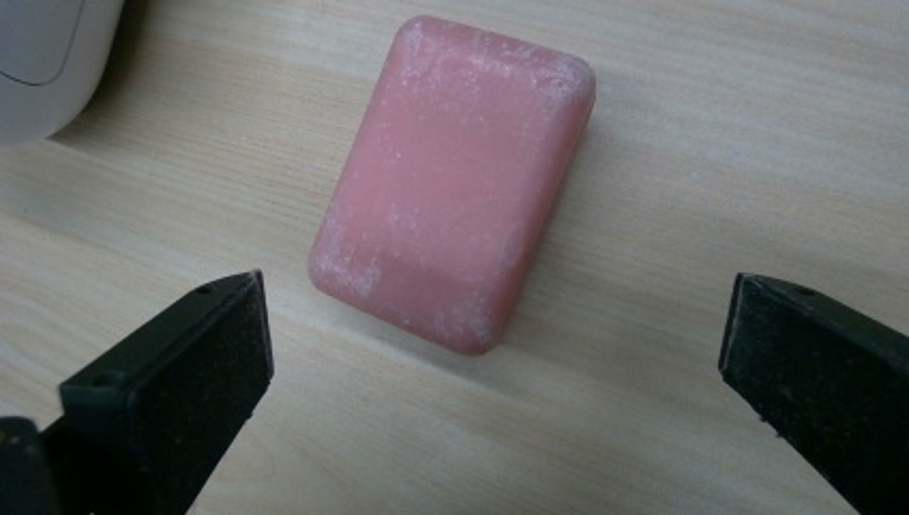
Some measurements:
Question: For the pink soap bar, is its width over 0.12 m?
[A] Yes
[B] No
Answer: [B] No

Question: What's the real length of the pink soap bar, longest dimension?
[A] 0.074 m
[B] 0.107 m
Answer: [A] 0.074 m

Question: Estimate depth: the pink soap bar.
[A] 0.065 m
[B] 0.111 m
Answer: [B] 0.111 m

